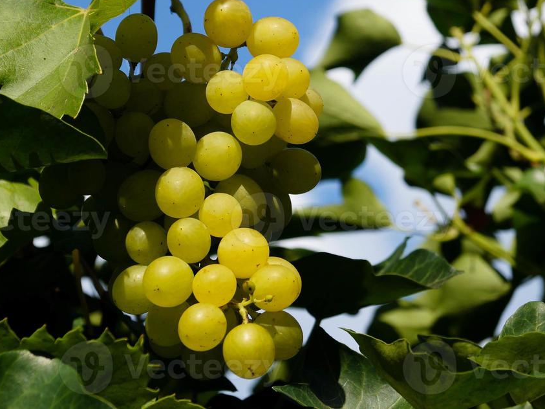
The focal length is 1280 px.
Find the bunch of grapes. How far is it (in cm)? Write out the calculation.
Pixel: (200, 183)
Edges: (200, 372), (208, 6)
Size in the image = √((208 − 200)² + (372 − 6)²) = 366 px
Real size ≈ 14.0 cm
Depth = focal length × real size ÷ size in the image = 1280 × 14.0 ÷ 366 = 49.0 cm
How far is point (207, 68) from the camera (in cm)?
50.7
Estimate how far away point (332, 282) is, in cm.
52.0
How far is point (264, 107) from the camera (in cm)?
48.7
